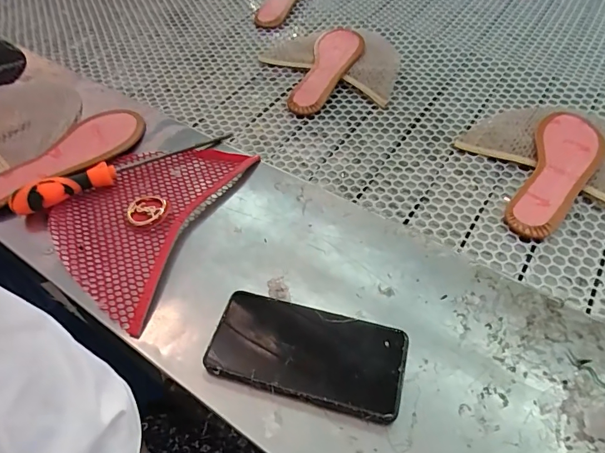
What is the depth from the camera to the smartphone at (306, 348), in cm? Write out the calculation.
Opposite edges: (214, 333), (403, 380)
Actual span across the view ~ 16.7 cm
Span in pixels = sqrt((403 - 214)**2 + (380 - 333)**2) = 195 px
Focal length ~ 430 px
Distance = focal length * actual span / span in pixels = 430 * 16.7 / 195 = 36.8 cm
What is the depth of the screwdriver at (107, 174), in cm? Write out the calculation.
Opposite edges: (14, 212), (231, 133)
Actual span across the view ~ 27.1 cm
Span in pixels = sqrt((231 - 14)**2 + (212 - 133)**2) = 231 px
Distance = focal length * actual span / span in pixels = 430 * 27.1 / 231 = 50.4 cm
